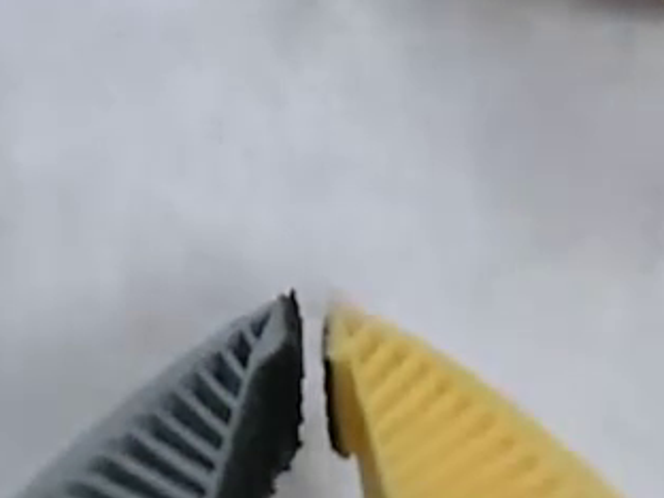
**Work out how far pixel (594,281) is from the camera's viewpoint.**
Measured from the camera, pixel (594,281) is 16.3 centimetres away.

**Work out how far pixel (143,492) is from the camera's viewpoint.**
Measured from the camera, pixel (143,492) is 10.3 centimetres away.

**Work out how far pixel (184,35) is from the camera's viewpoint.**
Measured from the camera, pixel (184,35) is 17.5 centimetres away.

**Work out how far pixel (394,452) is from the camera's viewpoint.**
Measured from the camera, pixel (394,452) is 10.6 centimetres away.

